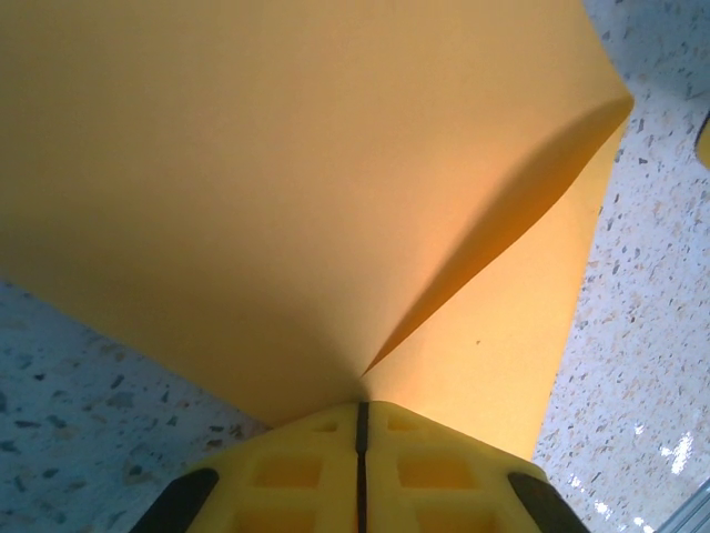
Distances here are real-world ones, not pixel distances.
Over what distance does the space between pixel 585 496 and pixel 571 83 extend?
0.163 meters

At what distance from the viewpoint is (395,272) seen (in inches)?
3.11

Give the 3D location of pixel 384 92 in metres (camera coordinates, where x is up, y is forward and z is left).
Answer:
(0.026, 0.065, -0.004)

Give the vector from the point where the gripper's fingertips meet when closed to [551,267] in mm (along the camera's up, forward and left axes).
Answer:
(34, 9, -45)

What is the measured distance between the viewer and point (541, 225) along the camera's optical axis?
0.094 meters

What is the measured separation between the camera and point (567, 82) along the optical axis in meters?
0.080

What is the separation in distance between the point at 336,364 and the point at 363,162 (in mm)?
38

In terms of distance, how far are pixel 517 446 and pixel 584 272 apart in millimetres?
56

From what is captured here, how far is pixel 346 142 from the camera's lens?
6.5 cm

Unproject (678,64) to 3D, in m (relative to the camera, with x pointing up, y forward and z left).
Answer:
(0.050, 0.106, -0.081)

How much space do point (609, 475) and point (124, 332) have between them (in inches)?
7.66

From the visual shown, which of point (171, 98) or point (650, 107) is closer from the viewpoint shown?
point (171, 98)

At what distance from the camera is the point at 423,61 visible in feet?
0.215

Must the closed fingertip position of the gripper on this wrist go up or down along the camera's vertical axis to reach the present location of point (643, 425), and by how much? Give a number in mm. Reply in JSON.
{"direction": "down", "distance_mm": 32}

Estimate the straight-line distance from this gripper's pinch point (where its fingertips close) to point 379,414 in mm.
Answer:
14

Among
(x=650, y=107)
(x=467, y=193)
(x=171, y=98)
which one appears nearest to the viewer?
(x=171, y=98)

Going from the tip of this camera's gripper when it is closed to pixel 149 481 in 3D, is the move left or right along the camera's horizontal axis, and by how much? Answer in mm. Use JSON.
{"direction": "left", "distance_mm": 36}

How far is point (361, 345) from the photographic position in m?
0.082

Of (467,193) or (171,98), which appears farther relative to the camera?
(467,193)

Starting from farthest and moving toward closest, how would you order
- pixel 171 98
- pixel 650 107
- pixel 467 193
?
pixel 650 107
pixel 467 193
pixel 171 98

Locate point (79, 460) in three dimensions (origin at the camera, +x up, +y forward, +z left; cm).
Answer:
(-3.0, 6.6, 4.3)

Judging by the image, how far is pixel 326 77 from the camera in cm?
6.0

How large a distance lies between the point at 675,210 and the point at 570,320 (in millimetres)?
50

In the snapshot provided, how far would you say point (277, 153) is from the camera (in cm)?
6.1

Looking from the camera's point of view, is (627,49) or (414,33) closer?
(414,33)

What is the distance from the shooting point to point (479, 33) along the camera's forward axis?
69 millimetres
